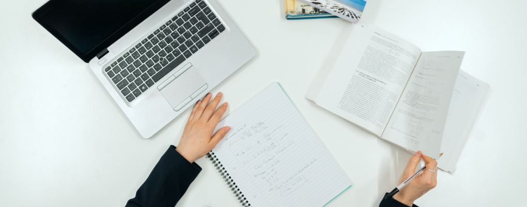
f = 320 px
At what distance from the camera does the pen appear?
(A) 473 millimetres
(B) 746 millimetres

(B)

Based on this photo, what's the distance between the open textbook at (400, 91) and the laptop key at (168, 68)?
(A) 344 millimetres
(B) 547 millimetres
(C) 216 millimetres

(B)

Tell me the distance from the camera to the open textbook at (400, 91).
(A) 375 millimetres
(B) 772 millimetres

(B)

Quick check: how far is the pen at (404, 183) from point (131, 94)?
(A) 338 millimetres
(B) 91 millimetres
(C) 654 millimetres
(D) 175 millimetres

(C)

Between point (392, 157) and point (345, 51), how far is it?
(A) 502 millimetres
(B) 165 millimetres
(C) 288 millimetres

(C)

